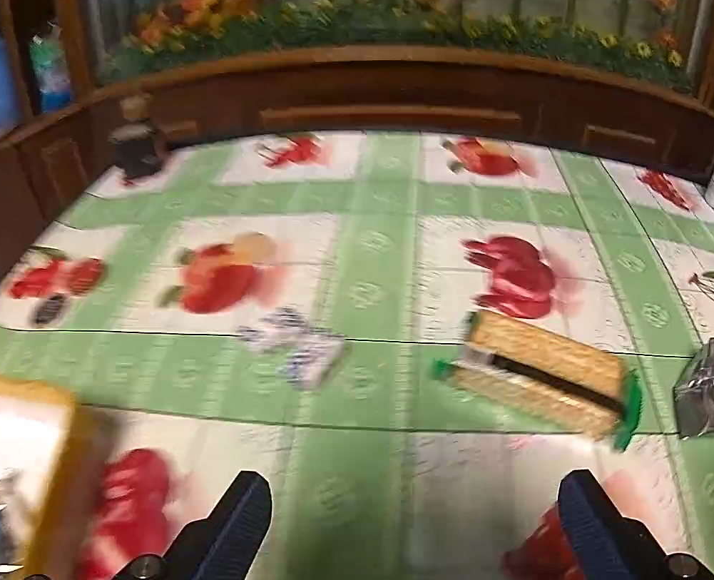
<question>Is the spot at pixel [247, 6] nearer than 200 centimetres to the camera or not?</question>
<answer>Yes.</answer>
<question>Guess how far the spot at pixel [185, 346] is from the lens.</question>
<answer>25.4 centimetres.</answer>
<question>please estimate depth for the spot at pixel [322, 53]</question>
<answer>97.5 centimetres.</answer>
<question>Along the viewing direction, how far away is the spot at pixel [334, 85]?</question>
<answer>103.2 centimetres.</answer>
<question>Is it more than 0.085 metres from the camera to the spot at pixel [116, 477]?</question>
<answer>Yes.</answer>
